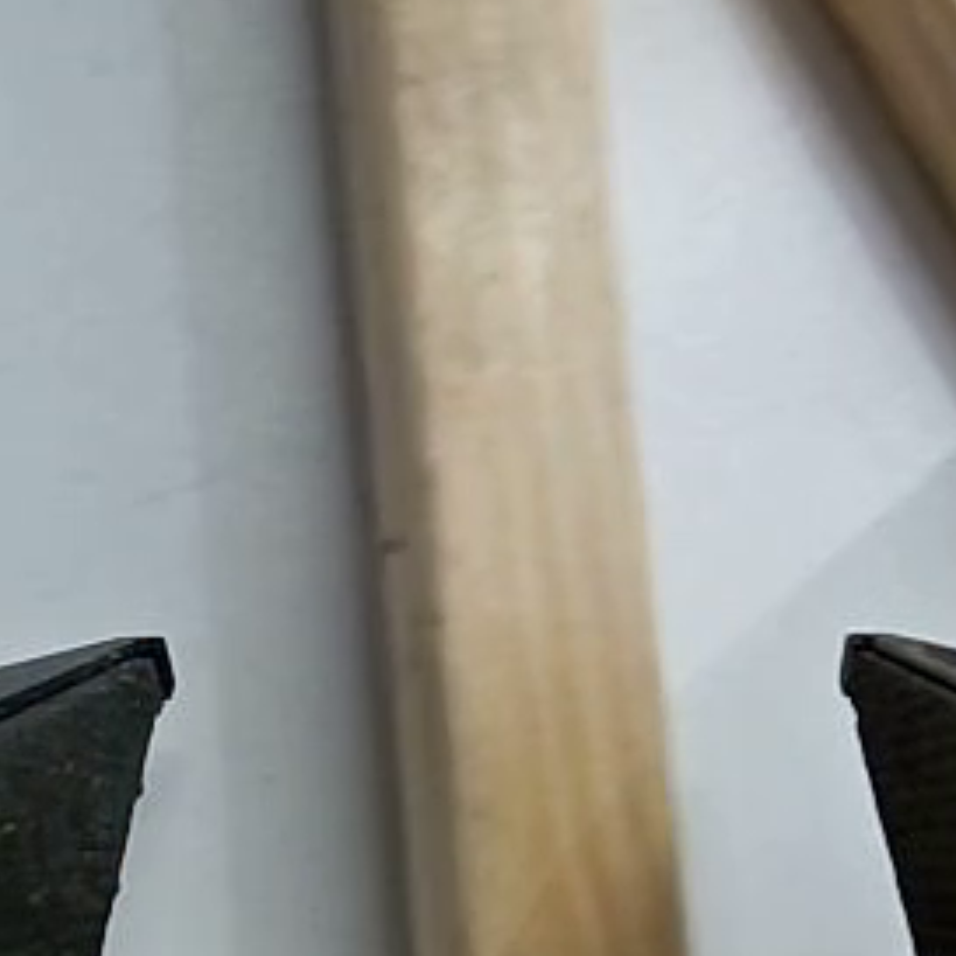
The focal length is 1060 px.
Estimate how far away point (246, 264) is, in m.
0.116
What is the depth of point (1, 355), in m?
0.111
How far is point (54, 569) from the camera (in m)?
0.110
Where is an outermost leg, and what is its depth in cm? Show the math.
Pixel: (474, 316)
Opposite edges: (380, 538), (641, 513)
Apparent span = √((641 − 380)² + (538 − 513)²) = 262 px
Physical span ≈ 2.7 cm
Depth = focal length × physical span / apparent span = 1060 × 2.7 / 262 = 10.9 cm
